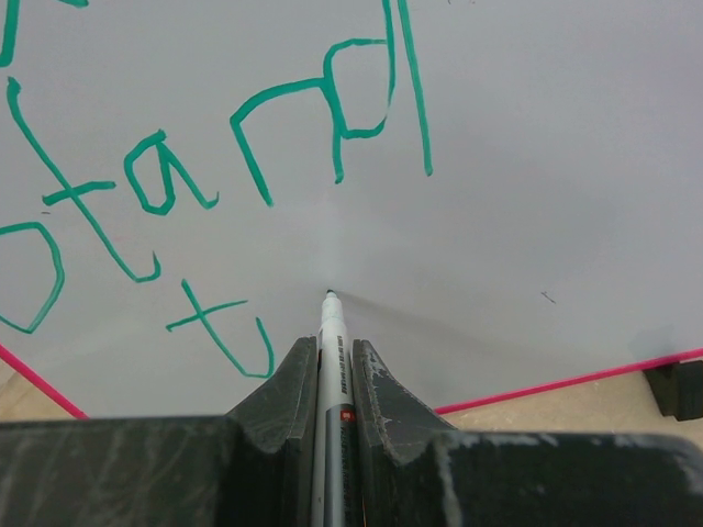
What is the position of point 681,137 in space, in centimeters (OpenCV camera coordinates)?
(10.7, -4.1, 15.5)

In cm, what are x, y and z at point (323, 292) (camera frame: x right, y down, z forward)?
(-1.0, 1.1, 17.3)

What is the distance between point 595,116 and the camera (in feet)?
0.49

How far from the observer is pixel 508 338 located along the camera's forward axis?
19.7 cm

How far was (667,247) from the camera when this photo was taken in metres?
0.18

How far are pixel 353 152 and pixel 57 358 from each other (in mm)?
141

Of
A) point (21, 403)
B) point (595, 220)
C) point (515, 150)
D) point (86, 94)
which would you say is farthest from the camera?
point (21, 403)

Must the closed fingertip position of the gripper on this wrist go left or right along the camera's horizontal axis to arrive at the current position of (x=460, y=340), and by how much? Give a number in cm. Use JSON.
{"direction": "right", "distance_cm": 4.9}

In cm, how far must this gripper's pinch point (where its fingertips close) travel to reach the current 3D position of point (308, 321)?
3.6

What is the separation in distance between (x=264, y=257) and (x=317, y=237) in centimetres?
2.0

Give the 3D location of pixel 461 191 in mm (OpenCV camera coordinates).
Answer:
(35, -23, 153)

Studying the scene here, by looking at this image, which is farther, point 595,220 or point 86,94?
point 595,220

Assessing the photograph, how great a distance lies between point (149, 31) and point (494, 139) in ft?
0.33

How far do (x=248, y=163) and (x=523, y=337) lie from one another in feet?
0.43

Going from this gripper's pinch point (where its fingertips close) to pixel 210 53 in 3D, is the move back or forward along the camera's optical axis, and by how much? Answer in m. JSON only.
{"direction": "back", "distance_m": 0.030}

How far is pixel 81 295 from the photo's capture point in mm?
164

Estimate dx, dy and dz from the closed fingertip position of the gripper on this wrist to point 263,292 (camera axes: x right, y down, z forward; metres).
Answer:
(-0.027, -0.018, 0.023)

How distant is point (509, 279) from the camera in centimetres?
17.8

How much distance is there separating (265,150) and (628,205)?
0.13 metres

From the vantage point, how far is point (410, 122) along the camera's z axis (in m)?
0.14

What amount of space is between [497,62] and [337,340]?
0.297ft

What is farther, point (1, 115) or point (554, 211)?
point (554, 211)

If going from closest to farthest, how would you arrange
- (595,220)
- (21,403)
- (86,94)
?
(86,94) < (595,220) < (21,403)

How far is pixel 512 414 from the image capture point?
0.890 feet

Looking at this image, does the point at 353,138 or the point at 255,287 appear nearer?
the point at 353,138

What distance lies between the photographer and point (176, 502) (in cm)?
2.9

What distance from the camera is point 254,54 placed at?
0.12 meters
